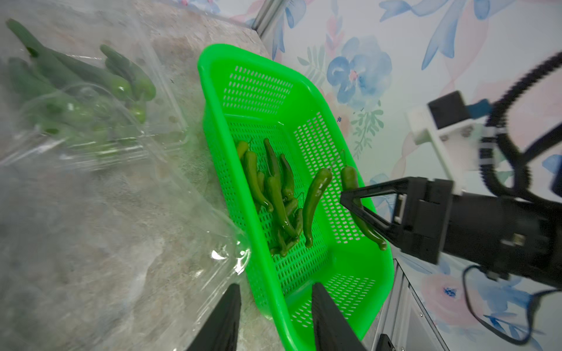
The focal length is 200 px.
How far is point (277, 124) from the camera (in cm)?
43.1
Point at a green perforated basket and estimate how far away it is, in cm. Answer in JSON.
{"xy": [264, 101], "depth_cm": 37.0}
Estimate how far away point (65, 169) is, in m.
0.190
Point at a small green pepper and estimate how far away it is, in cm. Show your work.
Location: (250, 158)
Opposite edges: (246, 151), (264, 206)
Apparent size = sqrt((264 - 246)^2 + (206 - 151)^2) = 58 px
Actual size ≈ 8.4 cm
Depth = focal length * actual size / apparent size = 200 * 8.4 / 58 = 29.0 cm
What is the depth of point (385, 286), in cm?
29.1
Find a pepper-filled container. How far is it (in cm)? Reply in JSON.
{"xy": [80, 77], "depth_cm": 19.3}
